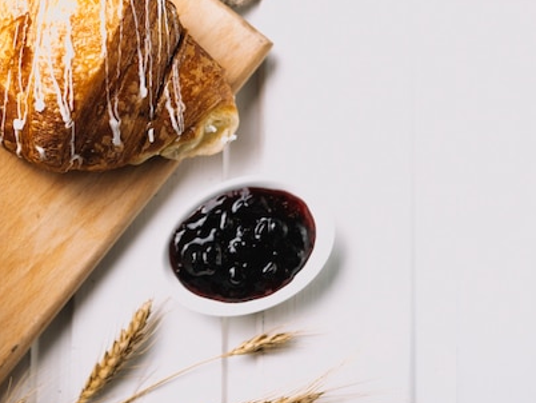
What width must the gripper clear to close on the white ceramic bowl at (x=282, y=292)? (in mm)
I'd estimate 74 millimetres.
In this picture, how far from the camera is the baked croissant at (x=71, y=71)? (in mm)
I'd say 508 millimetres.
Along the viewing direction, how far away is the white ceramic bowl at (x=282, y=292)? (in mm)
540 millimetres from the camera.
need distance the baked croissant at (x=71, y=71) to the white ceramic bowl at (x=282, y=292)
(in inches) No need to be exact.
Roughly 5 inches.
